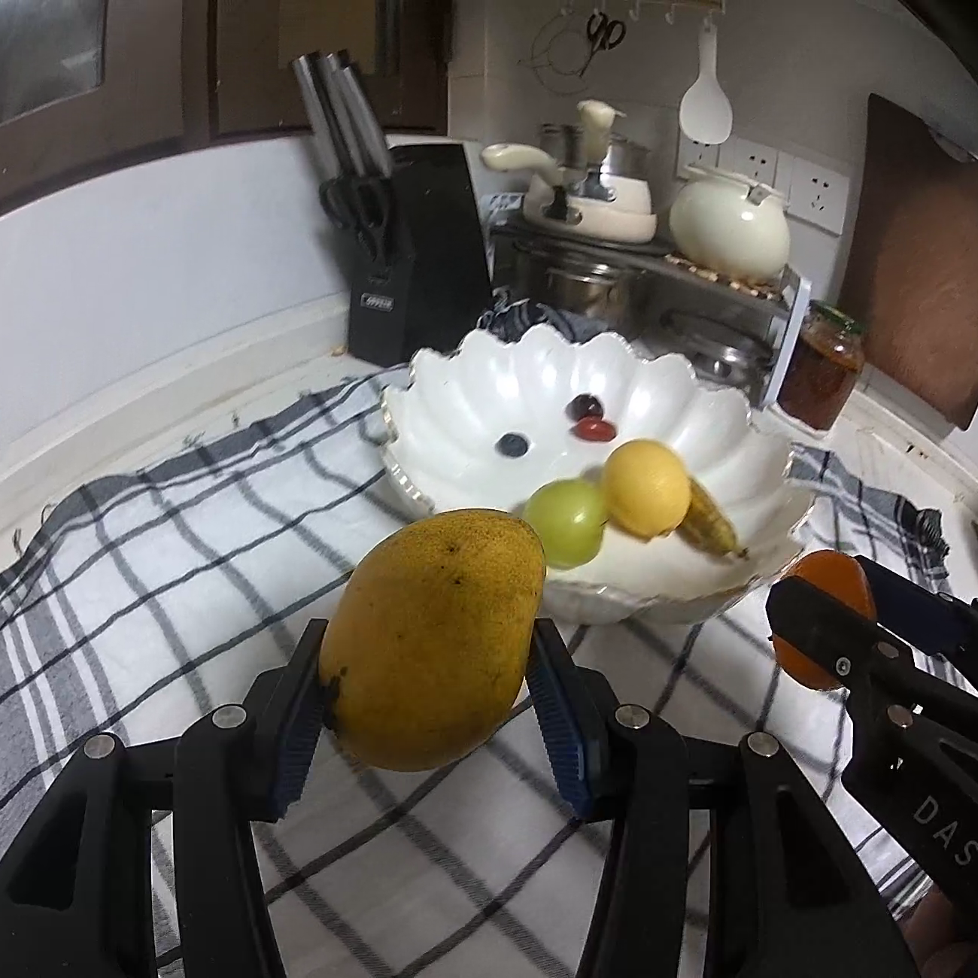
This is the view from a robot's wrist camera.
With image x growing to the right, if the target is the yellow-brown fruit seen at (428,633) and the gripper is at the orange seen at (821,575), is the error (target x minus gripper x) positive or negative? negative
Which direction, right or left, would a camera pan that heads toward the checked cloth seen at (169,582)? left
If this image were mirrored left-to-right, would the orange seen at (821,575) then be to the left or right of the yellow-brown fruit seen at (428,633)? left
